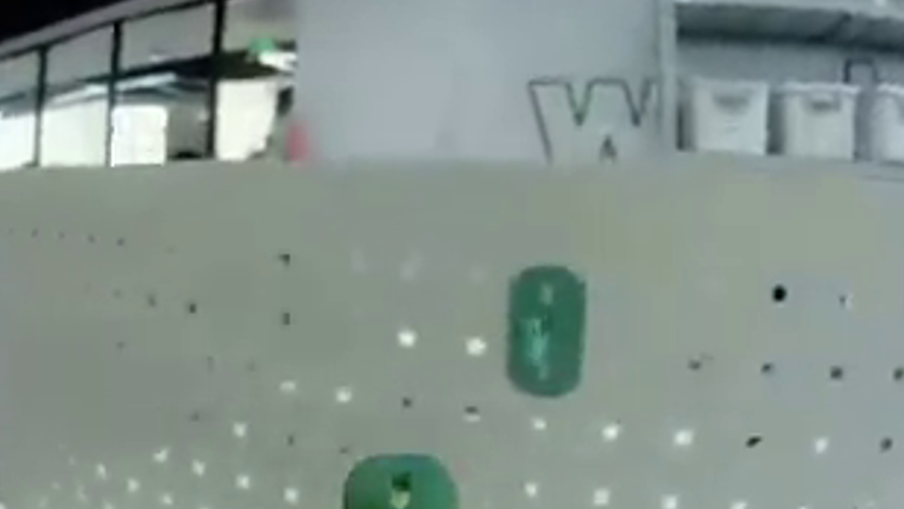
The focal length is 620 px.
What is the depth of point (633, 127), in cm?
249.3
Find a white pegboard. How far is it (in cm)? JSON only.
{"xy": [864, 484], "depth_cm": 16.3}
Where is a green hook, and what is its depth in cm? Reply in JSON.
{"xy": [402, 495], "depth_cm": 12.2}
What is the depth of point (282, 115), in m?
2.767
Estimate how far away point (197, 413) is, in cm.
26.8
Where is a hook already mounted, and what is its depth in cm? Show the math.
Location: (545, 329)
Endpoints: (547, 264), (547, 396)
Size in the image = 396 - 264 = 132 px
True size ~ 4.6 cm
Distance = focal length * true size / size in the image = 620 * 4.6 / 132 = 21.6 cm
